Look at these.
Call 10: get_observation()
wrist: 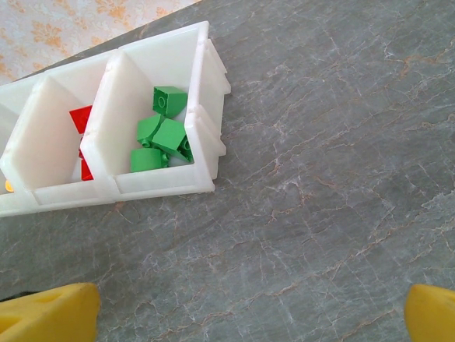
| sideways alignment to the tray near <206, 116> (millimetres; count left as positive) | 44 |
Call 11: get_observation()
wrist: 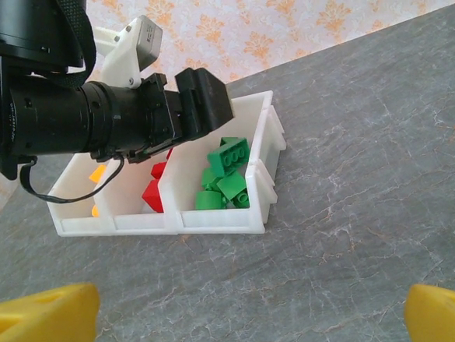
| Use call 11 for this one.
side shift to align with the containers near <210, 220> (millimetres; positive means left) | 50 |
